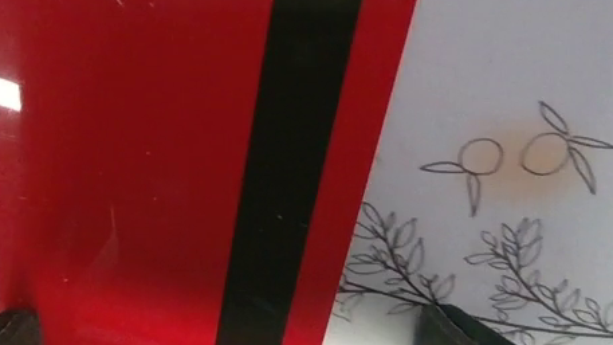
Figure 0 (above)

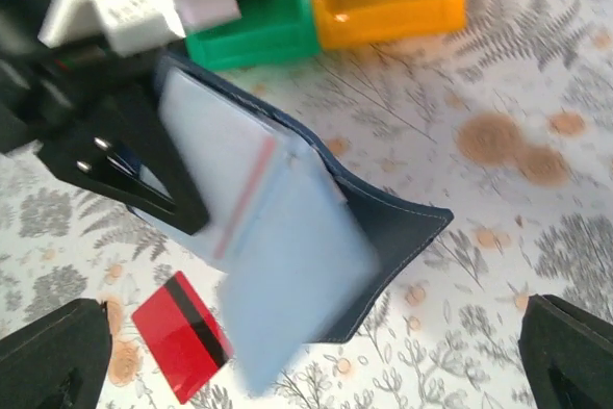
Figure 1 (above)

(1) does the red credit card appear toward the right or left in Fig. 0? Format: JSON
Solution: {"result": "left"}
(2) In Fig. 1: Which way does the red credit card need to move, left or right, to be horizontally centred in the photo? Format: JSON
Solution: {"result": "right"}
